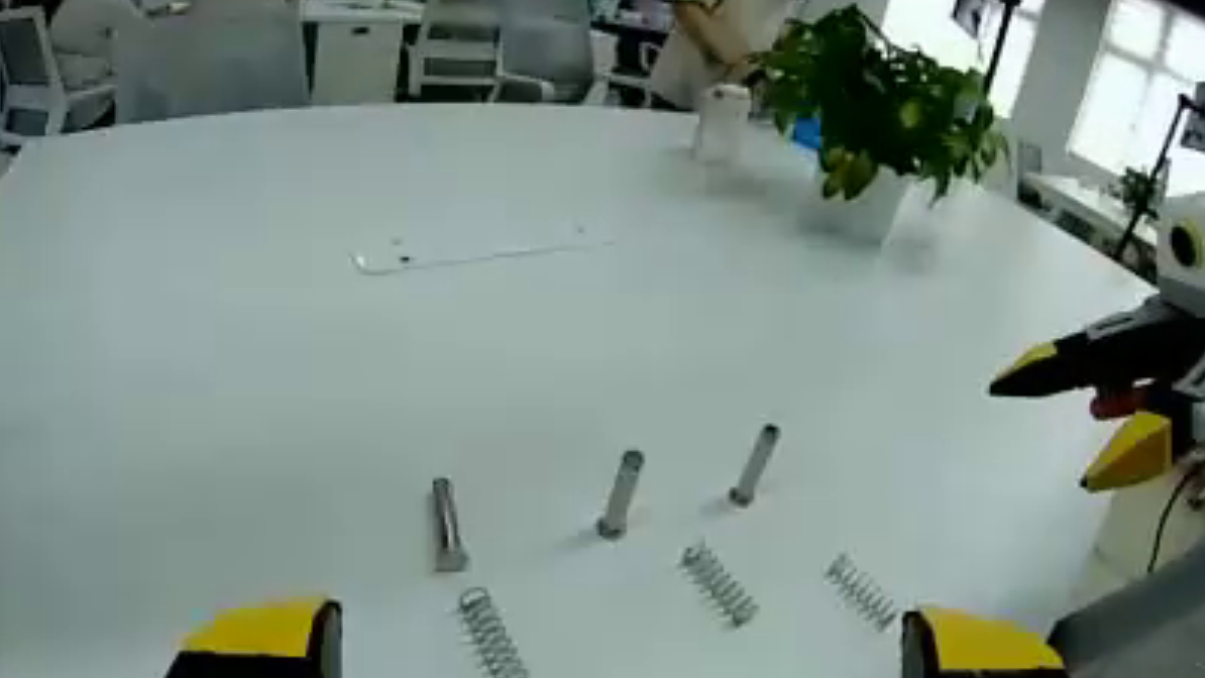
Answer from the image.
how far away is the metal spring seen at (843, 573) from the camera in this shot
About 35.4 centimetres.
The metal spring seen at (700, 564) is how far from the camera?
It's roughly 34.4 centimetres from the lens.
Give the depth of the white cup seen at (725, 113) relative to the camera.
Close to 105.5 centimetres.
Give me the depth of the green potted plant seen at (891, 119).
Close to 78.8 centimetres.
